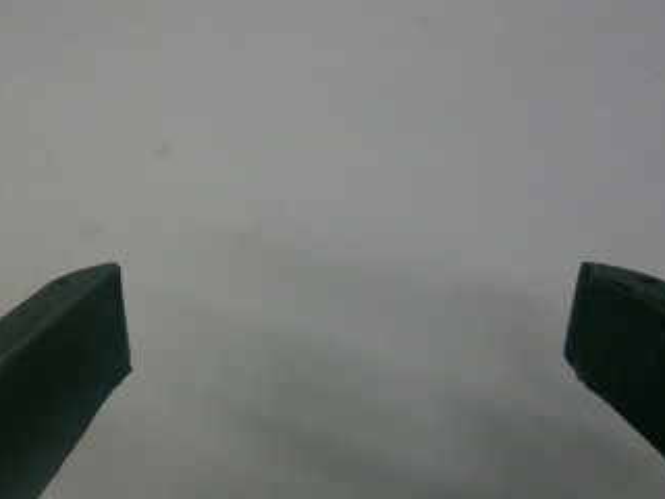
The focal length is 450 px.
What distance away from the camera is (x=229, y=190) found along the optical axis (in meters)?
0.16

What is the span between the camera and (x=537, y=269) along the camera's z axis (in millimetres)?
137

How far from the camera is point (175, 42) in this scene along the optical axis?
232 millimetres

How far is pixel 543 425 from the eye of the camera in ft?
0.37

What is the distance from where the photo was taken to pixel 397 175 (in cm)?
16.3

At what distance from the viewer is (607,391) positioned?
84 mm

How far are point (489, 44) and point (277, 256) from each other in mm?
140

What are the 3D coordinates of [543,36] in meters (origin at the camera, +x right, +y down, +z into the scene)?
(0.092, -0.094, 0.204)

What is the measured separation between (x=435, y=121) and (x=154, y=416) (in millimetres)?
142

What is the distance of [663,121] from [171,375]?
0.19 m

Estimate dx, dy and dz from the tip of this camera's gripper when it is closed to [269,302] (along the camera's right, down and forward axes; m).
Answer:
(-0.021, 0.010, 0.023)

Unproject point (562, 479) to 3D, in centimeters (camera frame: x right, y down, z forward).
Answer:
(5.2, 5.2, 10.5)

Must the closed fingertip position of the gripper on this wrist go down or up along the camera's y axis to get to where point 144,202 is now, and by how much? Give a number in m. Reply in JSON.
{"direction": "up", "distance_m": 0.024}

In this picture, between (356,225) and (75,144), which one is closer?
(356,225)

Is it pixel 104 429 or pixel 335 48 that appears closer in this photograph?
pixel 104 429

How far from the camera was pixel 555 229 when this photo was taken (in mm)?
145

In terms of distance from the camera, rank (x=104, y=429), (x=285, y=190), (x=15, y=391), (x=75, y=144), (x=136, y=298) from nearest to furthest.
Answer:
(x=15, y=391) < (x=104, y=429) < (x=136, y=298) < (x=285, y=190) < (x=75, y=144)

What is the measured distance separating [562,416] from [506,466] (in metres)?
0.02

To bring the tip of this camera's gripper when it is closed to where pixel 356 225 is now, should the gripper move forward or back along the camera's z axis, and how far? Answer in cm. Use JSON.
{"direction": "forward", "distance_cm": 3.8}

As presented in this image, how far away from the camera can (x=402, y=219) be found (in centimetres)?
15.1

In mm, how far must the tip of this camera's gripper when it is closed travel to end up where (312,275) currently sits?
29

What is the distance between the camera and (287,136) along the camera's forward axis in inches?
7.06

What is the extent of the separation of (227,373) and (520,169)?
119mm

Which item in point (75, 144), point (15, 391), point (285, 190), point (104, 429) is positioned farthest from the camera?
point (75, 144)

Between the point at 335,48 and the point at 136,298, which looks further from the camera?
the point at 335,48

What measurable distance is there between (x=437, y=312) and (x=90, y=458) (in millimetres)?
100

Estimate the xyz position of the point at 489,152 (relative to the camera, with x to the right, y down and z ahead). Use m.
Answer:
(0.056, -0.035, 0.166)
